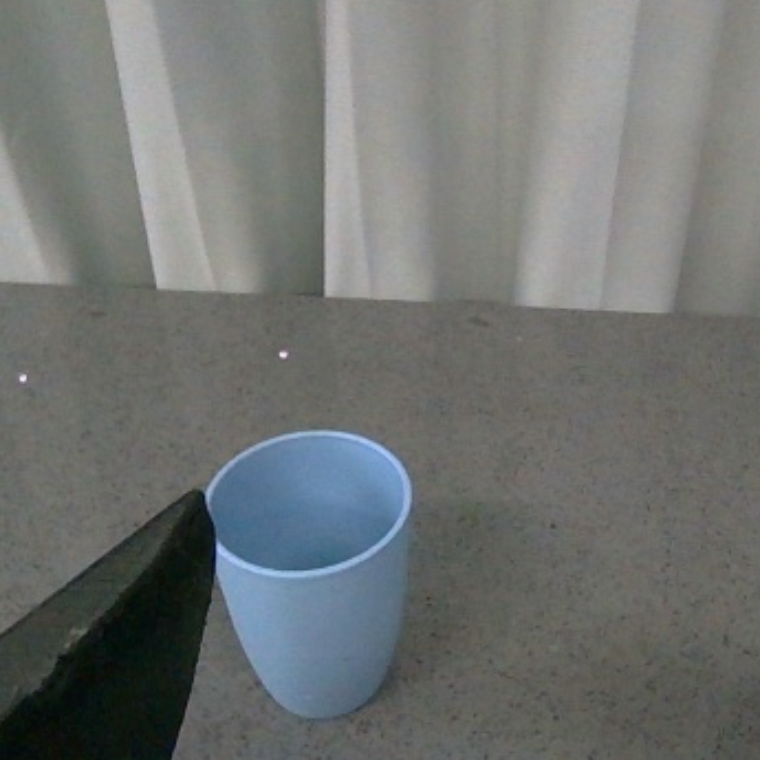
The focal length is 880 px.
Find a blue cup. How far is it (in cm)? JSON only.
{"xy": [311, 507], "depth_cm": 38.5}
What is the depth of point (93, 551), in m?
0.45
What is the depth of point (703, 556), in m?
0.46
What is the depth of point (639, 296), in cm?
67.7
